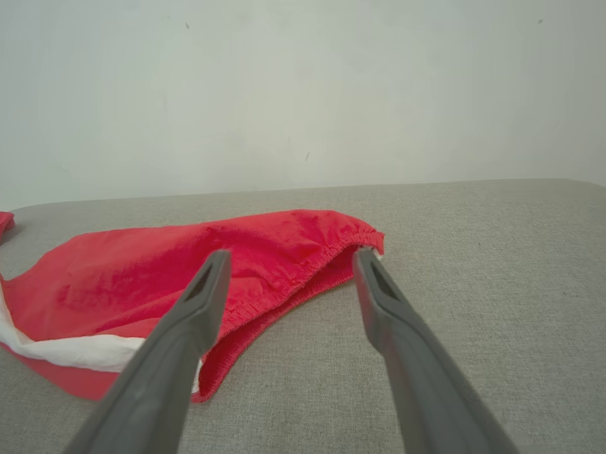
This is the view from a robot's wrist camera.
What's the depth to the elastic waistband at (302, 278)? approx. 25.3 cm
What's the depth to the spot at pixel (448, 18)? approx. 46.0 cm
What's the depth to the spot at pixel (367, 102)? approx. 53.9 cm
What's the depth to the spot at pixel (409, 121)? approx. 54.7 cm
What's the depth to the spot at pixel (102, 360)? approx. 20.0 cm
